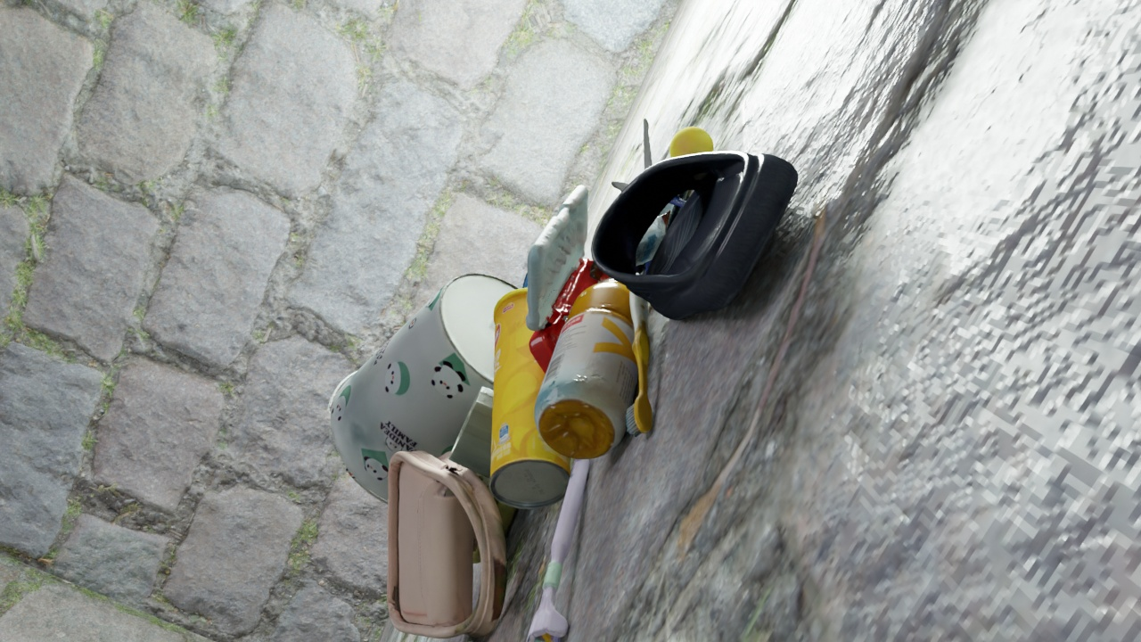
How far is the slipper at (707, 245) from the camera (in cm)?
52.0
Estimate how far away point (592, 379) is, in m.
0.606
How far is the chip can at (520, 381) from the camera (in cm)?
75.2
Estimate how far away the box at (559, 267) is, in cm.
77.1
